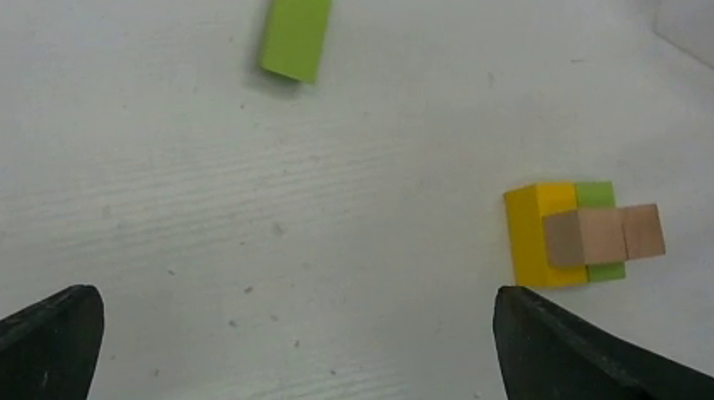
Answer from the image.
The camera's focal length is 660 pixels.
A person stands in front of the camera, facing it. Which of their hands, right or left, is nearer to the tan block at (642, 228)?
left

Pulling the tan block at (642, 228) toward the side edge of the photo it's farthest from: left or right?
left

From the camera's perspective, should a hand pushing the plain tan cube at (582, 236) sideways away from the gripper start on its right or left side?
left

